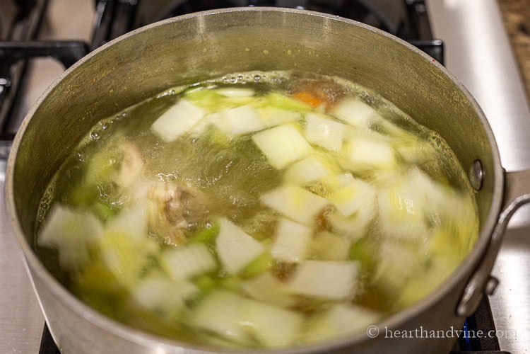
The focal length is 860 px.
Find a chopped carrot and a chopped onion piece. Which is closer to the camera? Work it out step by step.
Chopped carrot: at (309, 99), depth ~ 50.9 cm
Chopped onion piece: at (248, 320), depth ~ 38.4 cm
Depths: 38.4 < 50.9
Closer to the camera: chopped onion piece
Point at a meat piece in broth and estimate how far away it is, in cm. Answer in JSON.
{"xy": [175, 211], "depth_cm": 44.3}
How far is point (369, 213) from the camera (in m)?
0.439
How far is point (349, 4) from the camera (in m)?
0.616
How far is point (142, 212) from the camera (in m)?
0.442
